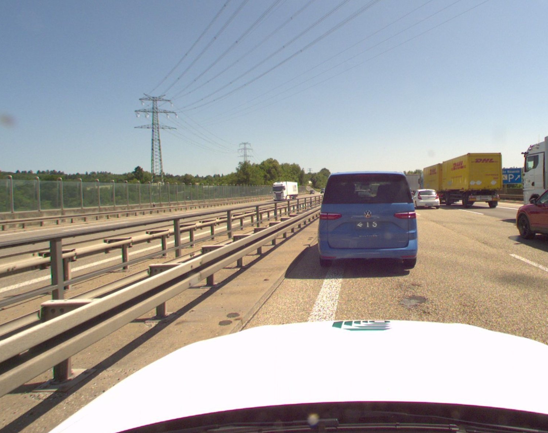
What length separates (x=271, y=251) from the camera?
861 centimetres

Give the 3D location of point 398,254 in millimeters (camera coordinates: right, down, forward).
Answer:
(2200, 676, 5998)

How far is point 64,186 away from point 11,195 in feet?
14.1

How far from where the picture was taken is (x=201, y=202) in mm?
57089

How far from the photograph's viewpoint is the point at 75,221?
34.2 metres

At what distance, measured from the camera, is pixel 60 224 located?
32516 millimetres

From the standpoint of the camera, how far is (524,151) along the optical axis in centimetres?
1434

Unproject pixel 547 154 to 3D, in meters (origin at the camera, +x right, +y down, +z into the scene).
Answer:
(11.15, -2.45, 12.35)

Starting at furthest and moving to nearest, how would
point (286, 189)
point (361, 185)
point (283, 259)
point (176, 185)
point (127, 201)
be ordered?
point (286, 189) → point (176, 185) → point (127, 201) → point (283, 259) → point (361, 185)

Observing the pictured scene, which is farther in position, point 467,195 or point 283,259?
point 467,195

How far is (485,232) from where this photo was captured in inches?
425

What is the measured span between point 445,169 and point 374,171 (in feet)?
88.6

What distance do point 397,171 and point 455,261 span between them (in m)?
2.23

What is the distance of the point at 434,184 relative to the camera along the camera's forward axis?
33562 mm

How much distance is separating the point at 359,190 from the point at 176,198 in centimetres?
4615

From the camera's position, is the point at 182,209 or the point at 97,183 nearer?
the point at 97,183

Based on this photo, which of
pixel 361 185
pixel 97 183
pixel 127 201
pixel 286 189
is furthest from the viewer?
pixel 286 189

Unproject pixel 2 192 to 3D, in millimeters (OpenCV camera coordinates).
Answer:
(-17544, -1818, 28737)

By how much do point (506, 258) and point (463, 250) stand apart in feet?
4.27

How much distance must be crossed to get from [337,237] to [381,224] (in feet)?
2.72

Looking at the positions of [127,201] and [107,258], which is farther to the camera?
[127,201]

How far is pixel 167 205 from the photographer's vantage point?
48.0 m

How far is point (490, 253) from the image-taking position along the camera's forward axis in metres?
7.23
